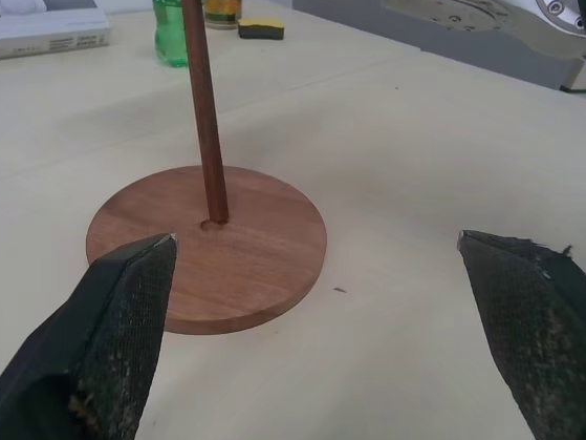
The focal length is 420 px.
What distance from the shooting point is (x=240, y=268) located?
0.23 metres

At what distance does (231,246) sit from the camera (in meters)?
0.24

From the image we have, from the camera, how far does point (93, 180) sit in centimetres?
29.6

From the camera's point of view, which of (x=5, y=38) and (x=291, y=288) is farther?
(x=5, y=38)

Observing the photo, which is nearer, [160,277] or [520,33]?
[160,277]

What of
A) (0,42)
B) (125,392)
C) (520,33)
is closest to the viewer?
(125,392)

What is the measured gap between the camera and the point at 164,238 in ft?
0.30

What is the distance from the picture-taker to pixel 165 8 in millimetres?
463

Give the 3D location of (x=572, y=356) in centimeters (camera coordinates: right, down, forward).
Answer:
(4.3, 2.1, 6.4)

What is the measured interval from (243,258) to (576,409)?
0.19m

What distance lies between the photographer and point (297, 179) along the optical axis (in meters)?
0.33

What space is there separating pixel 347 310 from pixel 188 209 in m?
0.12

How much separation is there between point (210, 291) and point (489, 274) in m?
0.15

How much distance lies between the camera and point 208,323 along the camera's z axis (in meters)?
0.20

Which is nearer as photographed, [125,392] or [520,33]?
[125,392]

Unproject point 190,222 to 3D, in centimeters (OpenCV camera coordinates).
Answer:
(-6.4, 0.1, 25.7)

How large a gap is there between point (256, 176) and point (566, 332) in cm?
25.6

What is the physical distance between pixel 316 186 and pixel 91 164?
17.3 centimetres

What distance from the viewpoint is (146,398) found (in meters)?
0.08

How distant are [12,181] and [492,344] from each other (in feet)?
1.03

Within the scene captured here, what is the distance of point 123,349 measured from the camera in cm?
6.8

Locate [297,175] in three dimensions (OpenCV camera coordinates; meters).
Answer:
(0.003, -0.035, 0.331)

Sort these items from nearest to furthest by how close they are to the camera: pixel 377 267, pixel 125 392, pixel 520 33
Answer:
1. pixel 125 392
2. pixel 520 33
3. pixel 377 267
